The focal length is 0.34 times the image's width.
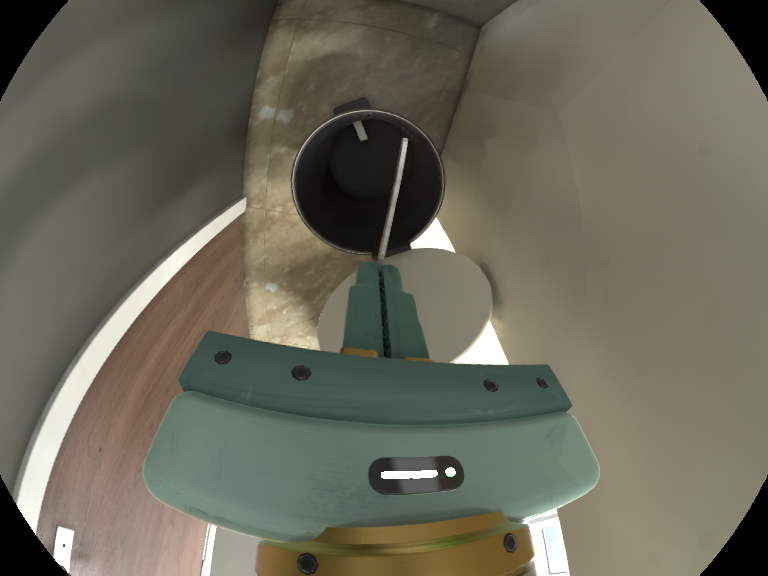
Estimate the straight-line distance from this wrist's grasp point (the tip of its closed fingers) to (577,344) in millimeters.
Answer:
173

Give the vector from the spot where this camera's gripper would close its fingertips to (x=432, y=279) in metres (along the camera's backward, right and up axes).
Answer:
(-0.205, 0.073, 0.006)

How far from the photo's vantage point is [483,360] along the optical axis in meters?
1.194

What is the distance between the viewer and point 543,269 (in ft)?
0.746

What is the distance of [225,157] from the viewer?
0.520 m

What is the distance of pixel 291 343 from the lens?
42.93 inches

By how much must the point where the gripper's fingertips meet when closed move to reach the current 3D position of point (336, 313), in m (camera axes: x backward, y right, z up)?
(-0.220, -0.065, -0.043)

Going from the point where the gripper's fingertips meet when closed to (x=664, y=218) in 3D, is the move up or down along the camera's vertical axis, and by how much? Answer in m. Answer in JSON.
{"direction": "up", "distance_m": 0.041}

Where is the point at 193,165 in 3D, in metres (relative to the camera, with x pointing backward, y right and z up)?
(-0.400, -0.407, 0.261)

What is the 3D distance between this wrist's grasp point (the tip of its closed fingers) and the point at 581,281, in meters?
0.174

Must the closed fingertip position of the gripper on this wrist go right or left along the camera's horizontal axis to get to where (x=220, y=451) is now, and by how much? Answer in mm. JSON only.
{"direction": "left", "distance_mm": 26}

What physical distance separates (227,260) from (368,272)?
0.754 meters

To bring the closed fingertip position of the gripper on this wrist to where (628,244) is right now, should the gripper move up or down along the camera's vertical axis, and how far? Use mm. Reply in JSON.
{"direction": "up", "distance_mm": 26}

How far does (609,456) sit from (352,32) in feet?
2.915

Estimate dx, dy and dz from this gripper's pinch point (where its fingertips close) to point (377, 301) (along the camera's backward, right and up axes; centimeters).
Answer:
(3.9, 0.1, -1.2)

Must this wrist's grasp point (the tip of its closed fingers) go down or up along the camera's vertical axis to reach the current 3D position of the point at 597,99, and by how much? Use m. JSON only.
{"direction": "up", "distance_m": 0.179}

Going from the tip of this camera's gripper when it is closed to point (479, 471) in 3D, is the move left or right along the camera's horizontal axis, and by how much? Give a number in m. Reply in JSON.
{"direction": "right", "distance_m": 0.024}

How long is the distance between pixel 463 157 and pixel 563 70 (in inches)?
12.39

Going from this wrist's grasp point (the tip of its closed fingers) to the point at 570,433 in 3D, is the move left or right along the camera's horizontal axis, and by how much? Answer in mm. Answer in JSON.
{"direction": "right", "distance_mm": 55}

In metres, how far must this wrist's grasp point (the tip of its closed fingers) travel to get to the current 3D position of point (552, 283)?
0.177
